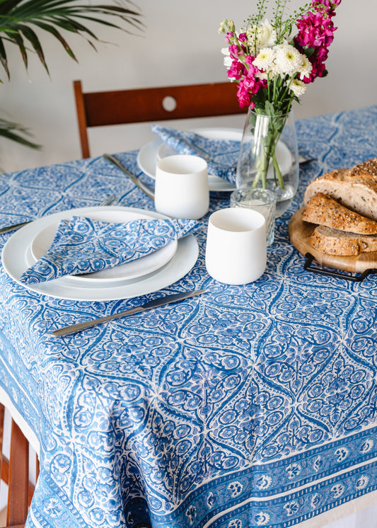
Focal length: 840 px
- the clear glass vase at (x=269, y=157) end-to-end length: 161 mm
- the clear glass vase at (x=269, y=157) width estimate: 92 mm
- true-size winner the folded napkin at (x=103, y=245) vs the silver knife at (x=129, y=312): the folded napkin
- grip width for the white ceramic cup at (x=236, y=245): 81 mm
- the white ceramic cup at (x=236, y=245) range from camera: 1123 mm
